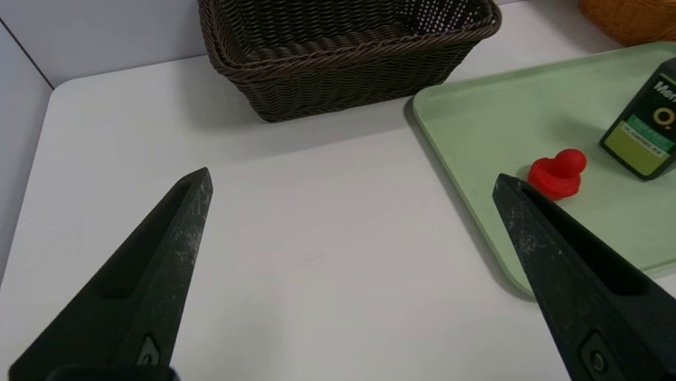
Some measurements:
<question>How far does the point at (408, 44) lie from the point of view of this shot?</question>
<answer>Somewhere near 36.0 centimeters.</answer>
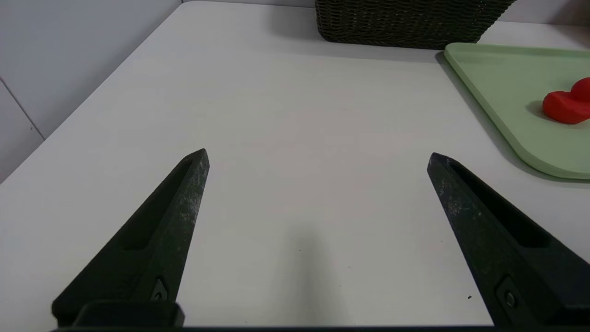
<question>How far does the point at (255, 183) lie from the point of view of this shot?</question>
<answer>Somewhere near 23.4 centimeters.</answer>
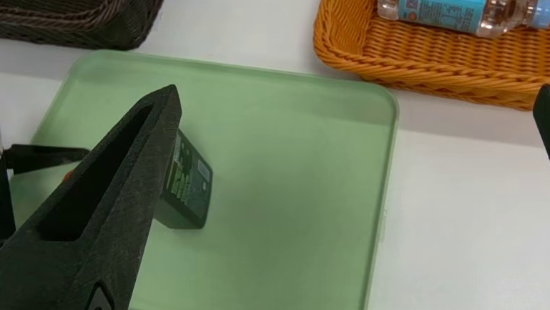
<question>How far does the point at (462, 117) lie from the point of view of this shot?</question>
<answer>Somewhere near 45.1 centimeters.</answer>
